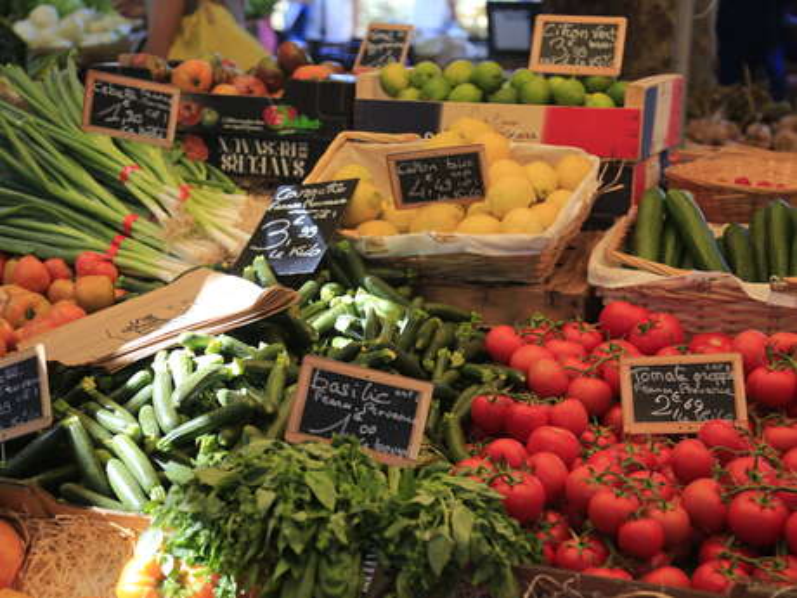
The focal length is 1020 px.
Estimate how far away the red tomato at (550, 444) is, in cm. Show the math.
Endpoints: (530, 434), (580, 452)
Real size ~ 11.5 cm
Size in the image = sqrt((580 - 530)**2 + (452 - 434)**2) = 53 px
Depth = focal length * real size / size in the image = 1020 * 11.5 / 53 = 221.3 cm
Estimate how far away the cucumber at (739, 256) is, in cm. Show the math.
Endpoints: (733, 224), (745, 280)
Real size ~ 18.5 cm
Size in the image = sqrt((745 - 733)**2 + (280 - 224)**2) = 57 px
Depth = focal length * real size / size in the image = 1020 * 18.5 / 57 = 331.1 cm
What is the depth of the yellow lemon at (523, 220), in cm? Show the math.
Endpoints: (501, 227), (545, 227)
Real size ~ 13.7 cm
Size in the image = 545 - 501 = 44 px
Depth = focal length * real size / size in the image = 1020 * 13.7 / 44 = 317.6 cm
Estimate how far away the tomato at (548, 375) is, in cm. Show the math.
Endpoints: (526, 377), (569, 377)
Real size ~ 10.3 cm
Size in the image = 569 - 526 = 43 px
Depth = focal length * real size / size in the image = 1020 * 10.3 / 43 = 244.3 cm
